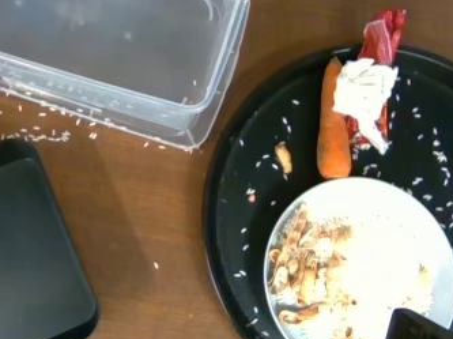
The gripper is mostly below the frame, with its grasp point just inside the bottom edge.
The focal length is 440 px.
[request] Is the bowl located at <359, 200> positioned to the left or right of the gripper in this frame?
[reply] Right.
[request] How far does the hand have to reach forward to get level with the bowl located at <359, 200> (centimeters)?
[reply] 30.8 centimeters.
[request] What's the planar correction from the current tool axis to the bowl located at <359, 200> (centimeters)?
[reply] 18.0 centimeters right and 13.7 centimeters down.
